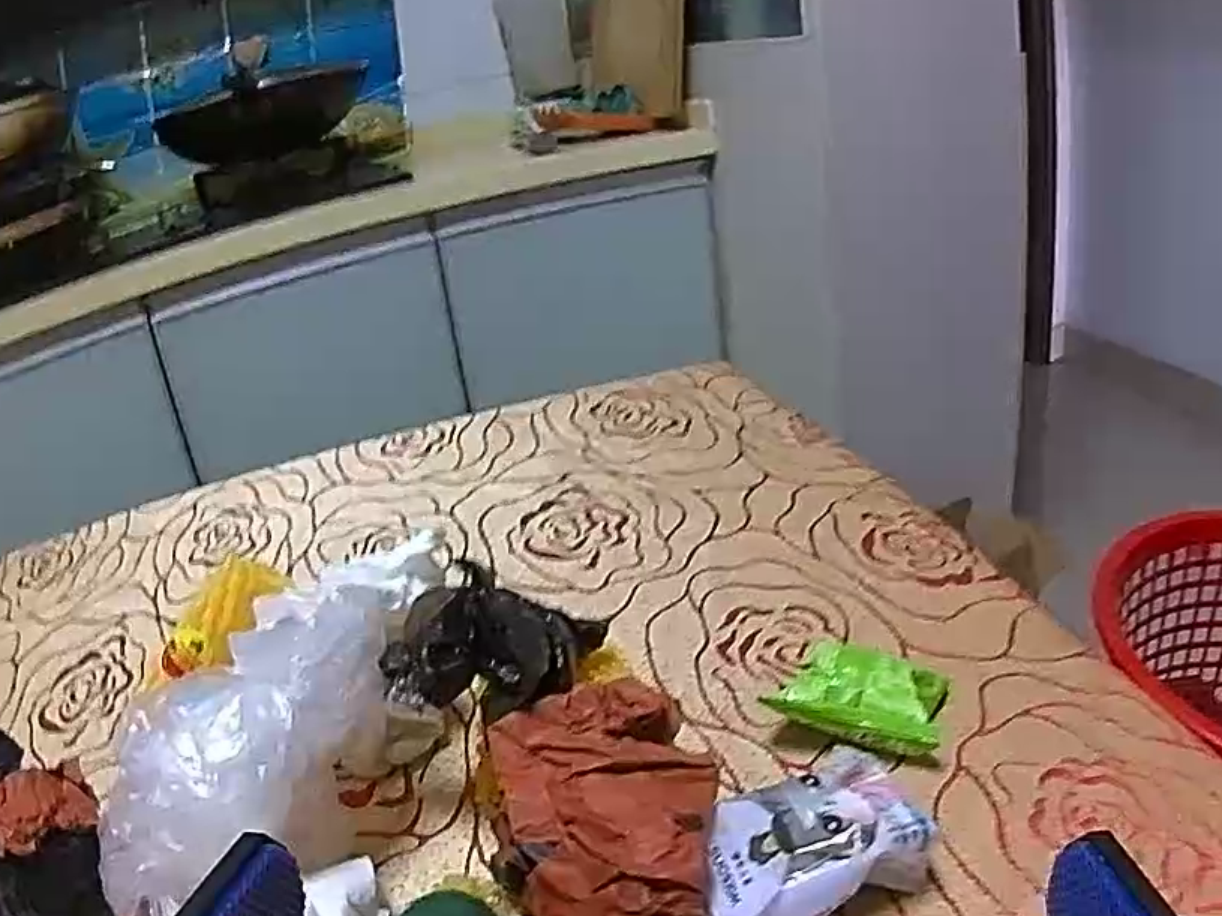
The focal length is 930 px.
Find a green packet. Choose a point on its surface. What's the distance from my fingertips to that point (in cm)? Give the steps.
Where the fingertips would meet: at (667, 831), depth ≈ 13.1 cm
Green packet: at (858, 693), depth ≈ 30.5 cm
Ahead = object depth − fingertip depth = 30.5 − 13.1 = 17.4 cm
Right of the fingertips ≈ 6.4 cm
Down from the fingertips ≈ 0.0 cm
Straight-line distance = √(ahead² + right² + down²) = √(17.4² + 6.4² + 0.0²) = 18.5 cm
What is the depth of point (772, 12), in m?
0.922
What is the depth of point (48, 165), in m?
0.935
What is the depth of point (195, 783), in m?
0.221
